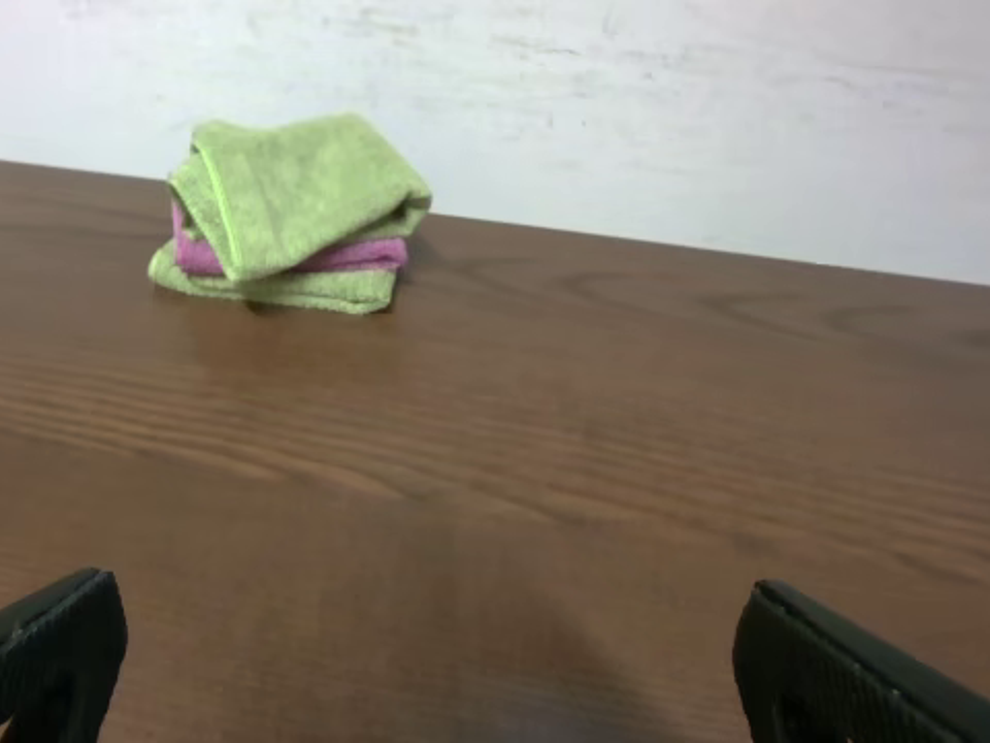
distance from camera to the green cloth at (353, 292) (centimeters): 45.9
